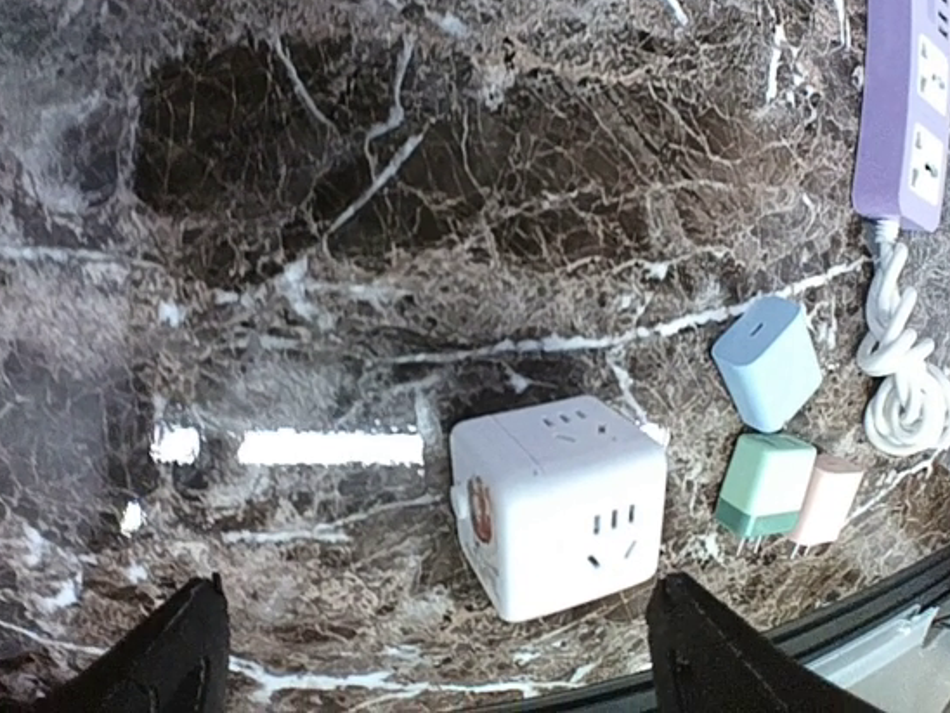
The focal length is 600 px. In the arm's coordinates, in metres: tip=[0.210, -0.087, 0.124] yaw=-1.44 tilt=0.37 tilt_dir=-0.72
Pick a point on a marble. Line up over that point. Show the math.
Marble: at (309, 156)
Going straight down, the gripper lands at: (347, 401)
Offset right in the picture ≈ -0.009 m
Offset up in the picture ≈ 0.082 m
Picture right, in the arm's axes = (cos(yaw), sin(yaw)) = (cos(-1.44), sin(-1.44)) = (0.130, -0.991)
Picture up, in the arm's axes = (-sin(yaw), cos(yaw)) = (0.991, 0.130)
Move = offset right × picture right + offset up × picture up = -0.009 × (0.130, -0.991) + 0.082 × (0.991, 0.130) = (0.080, 0.020) m
Goal = tip + move = (0.210, -0.087) + (0.080, 0.020) = (0.290, -0.067) m
Length of the move = √(0.080² + 0.020²) = 0.082 m
Already lined up (within 0.02 m)? 0.082 ≥ 0.02, so no
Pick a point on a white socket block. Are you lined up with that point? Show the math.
White socket block: at (559, 483)
Going straight down, the gripper lands at: (347, 401)
Offset right in the picture ≈ 0.052 m
Offset up in the picture ≈ -0.012 m
Picture right, in the arm's axes = (cos(yaw), sin(yaw)) = (cos(-1.44), sin(-1.44)) = (0.130, -0.991)
Picture up, in the arm's axes = (-sin(yaw), cos(yaw)) = (0.991, 0.130)
Move = offset right × picture right + offset up × picture up = 0.052 × (0.130, -0.991) + (-0.012) × (0.991, 0.130) = (-0.005, -0.053) m
Goal = tip + move = (0.210, -0.087) + (-0.005, -0.053) = (0.205, -0.140) m
Length of the move = √((-0.005)² + (-0.053)²) = 0.053 m
Lined up (within 0.02 m)? 0.053 ≥ 0.02, so no
